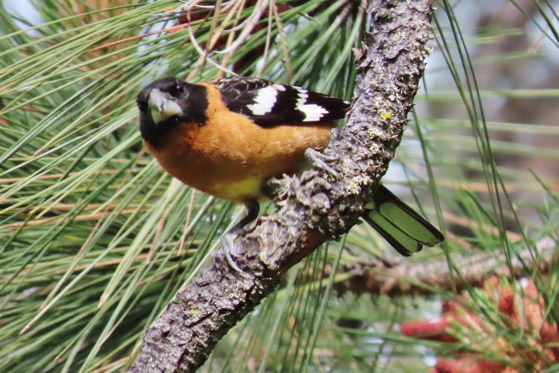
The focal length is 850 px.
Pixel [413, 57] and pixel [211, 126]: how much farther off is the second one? 8.7 cm.
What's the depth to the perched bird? 40.3 cm.
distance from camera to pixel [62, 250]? 40.1 cm.
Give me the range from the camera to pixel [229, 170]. 39.9 cm.
